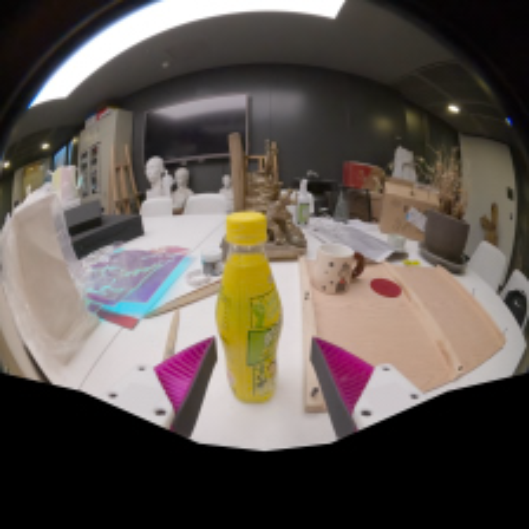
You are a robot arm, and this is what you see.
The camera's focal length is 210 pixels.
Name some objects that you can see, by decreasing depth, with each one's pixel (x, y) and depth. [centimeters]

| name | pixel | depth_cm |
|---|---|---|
| white plaster bust | [183, 192] | 232.5 |
| white plaster bust | [166, 178] | 222.2 |
| black television screen | [201, 128] | 208.5 |
| white plaster bust | [154, 168] | 207.3 |
| white chair | [161, 206] | 171.6 |
| white chair | [199, 204] | 159.7 |
| cardboard box | [400, 194] | 83.7 |
| black box | [112, 227] | 70.5 |
| red circle coaster | [383, 286] | 47.2 |
| spotted ceramic mug | [336, 265] | 42.1 |
| yellow bottle | [249, 303] | 15.7 |

